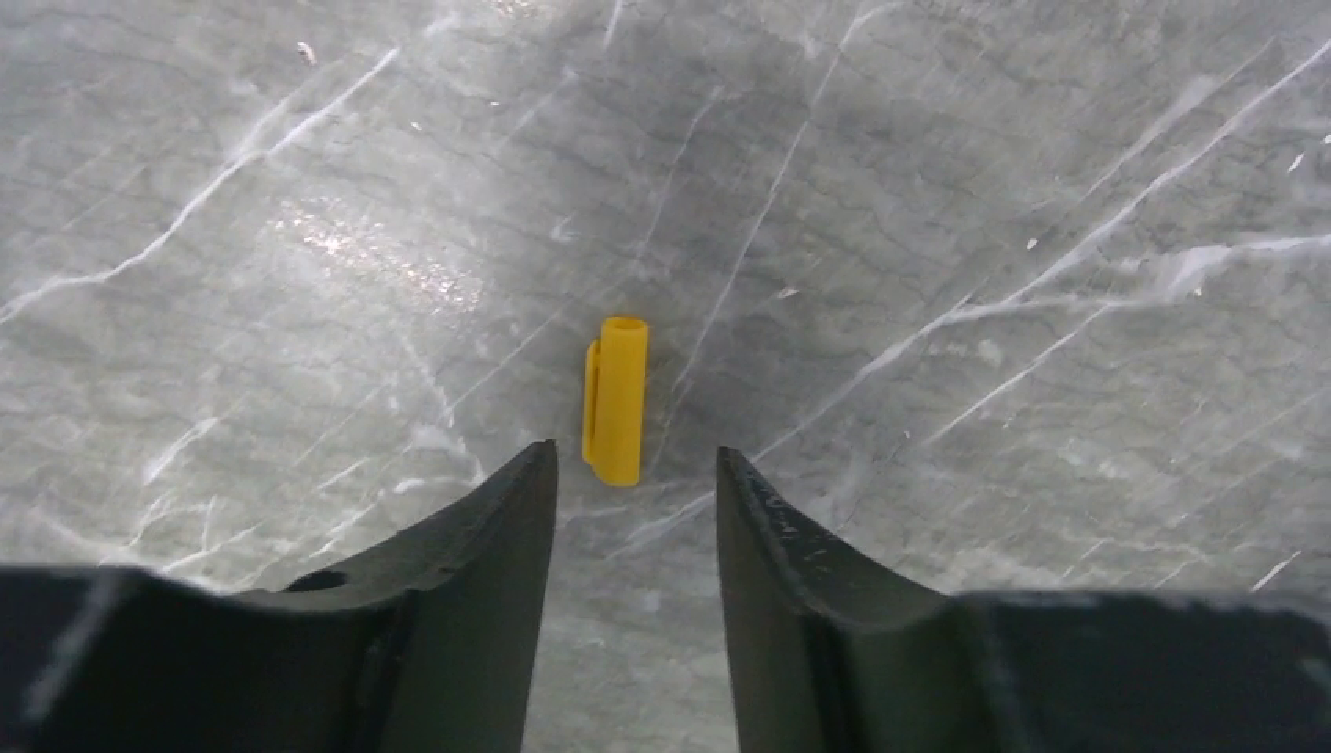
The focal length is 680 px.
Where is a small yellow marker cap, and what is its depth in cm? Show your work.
Position in the image: (617, 353)
Edge pixels: (585, 399), (643, 403)
Apparent span = sqrt((643 - 585)^2 + (403 - 399)^2) = 58 px
Real span: about 1.5 cm
Depth = focal length * real span / apparent span = 680 * 1.5 / 58 = 17.6 cm
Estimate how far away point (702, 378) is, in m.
0.174
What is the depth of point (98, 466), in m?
0.168
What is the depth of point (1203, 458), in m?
0.201
